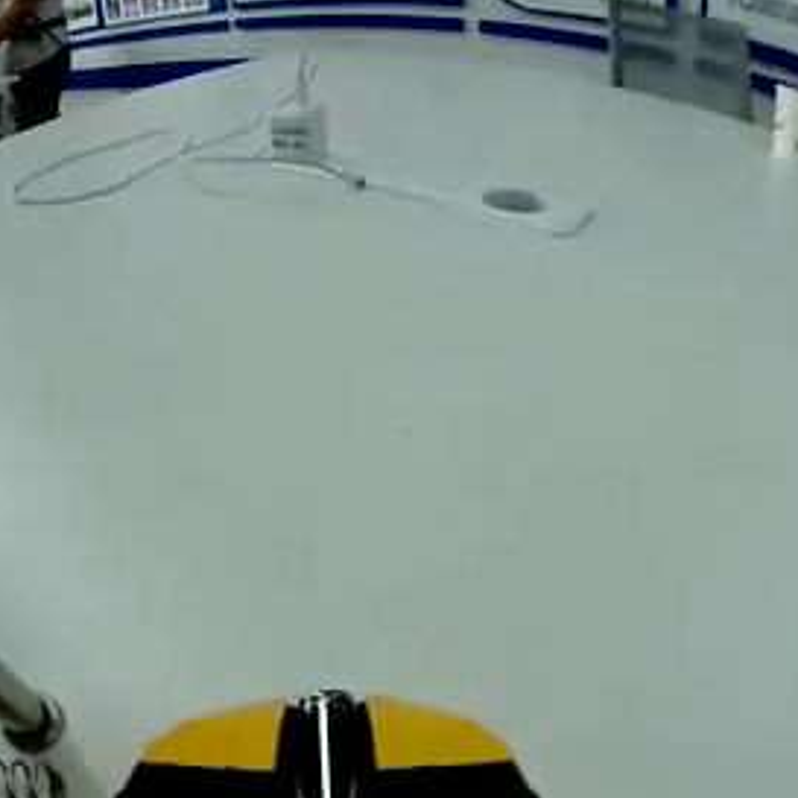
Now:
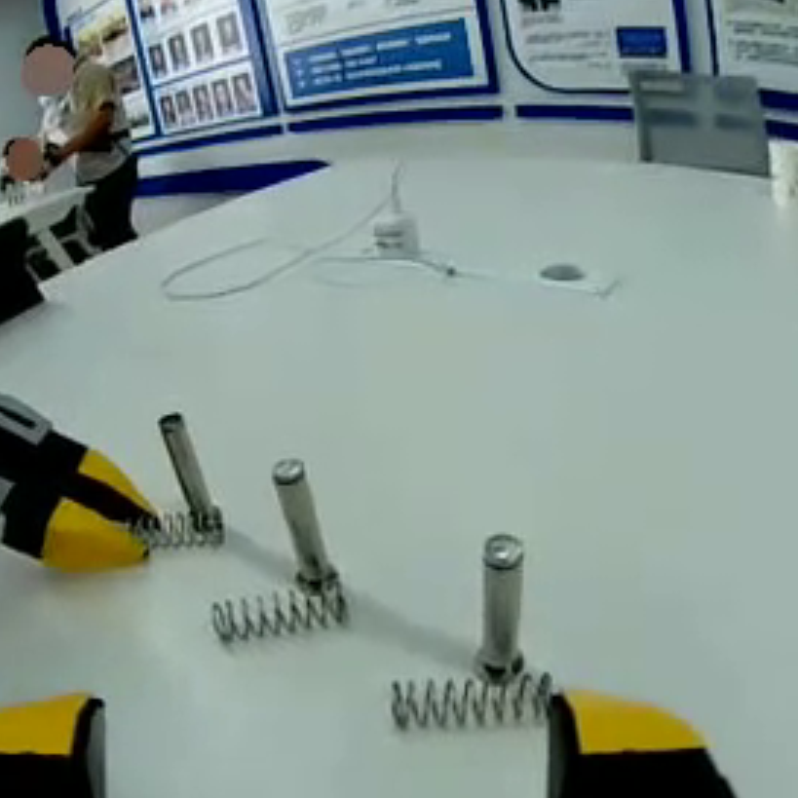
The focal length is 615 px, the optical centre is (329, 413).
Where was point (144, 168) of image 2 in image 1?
[79, 59]
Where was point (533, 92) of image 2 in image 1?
[501, 8]
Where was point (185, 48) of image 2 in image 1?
out of view
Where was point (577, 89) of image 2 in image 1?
[549, 11]
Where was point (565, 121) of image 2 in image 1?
[533, 42]
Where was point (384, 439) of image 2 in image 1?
[191, 449]
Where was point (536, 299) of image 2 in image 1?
[468, 231]
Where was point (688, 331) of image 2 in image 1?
[680, 305]
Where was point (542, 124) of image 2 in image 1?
[506, 42]
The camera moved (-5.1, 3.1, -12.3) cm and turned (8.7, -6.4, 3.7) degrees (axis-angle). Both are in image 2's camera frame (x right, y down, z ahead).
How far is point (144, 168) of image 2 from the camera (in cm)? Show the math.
Match in image 1: (79, 59)
Lens distortion: too large to triangulate
Depth ≈ 396.0 cm
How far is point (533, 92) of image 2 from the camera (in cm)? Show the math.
Match in image 1: (501, 8)
Lens distortion: too large to triangulate
Depth ≈ 199.0 cm
